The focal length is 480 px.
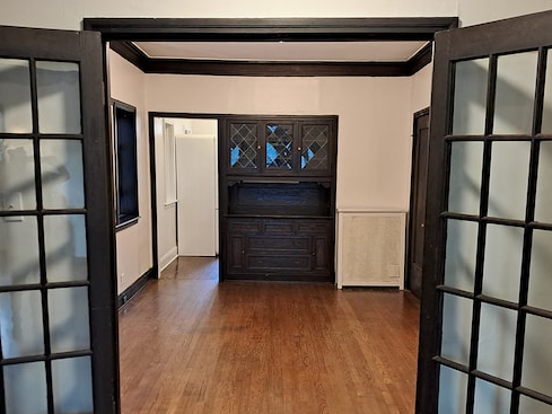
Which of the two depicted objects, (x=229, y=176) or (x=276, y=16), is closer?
(x=276, y=16)

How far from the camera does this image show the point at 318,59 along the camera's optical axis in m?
5.88

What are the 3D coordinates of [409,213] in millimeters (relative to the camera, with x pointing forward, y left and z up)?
(5957, -1662, -88)

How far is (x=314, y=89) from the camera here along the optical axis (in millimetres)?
6110

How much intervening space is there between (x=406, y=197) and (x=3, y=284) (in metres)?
4.93

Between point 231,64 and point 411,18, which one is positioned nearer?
point 411,18

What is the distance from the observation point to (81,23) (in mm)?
2180

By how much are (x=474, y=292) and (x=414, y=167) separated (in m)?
4.01

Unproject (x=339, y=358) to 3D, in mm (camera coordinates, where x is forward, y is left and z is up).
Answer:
(3853, -517, -1239)

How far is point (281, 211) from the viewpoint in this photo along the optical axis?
6.39 metres

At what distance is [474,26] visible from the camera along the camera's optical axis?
1.96 metres

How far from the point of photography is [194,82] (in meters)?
6.12

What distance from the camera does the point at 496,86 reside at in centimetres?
194

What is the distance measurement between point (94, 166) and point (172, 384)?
1.94m

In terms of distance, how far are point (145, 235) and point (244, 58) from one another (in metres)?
2.54

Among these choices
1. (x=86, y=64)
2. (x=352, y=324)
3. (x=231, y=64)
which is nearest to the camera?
(x=86, y=64)

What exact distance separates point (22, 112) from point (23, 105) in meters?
0.03

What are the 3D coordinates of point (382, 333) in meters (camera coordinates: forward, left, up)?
(4.46, -1.00, -1.20)

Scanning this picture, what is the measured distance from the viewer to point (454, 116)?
2.06m

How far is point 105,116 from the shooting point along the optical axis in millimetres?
2155

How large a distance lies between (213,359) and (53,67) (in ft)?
8.37

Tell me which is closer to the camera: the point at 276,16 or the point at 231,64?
the point at 276,16

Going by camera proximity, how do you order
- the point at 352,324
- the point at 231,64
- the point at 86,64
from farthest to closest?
the point at 231,64 → the point at 352,324 → the point at 86,64
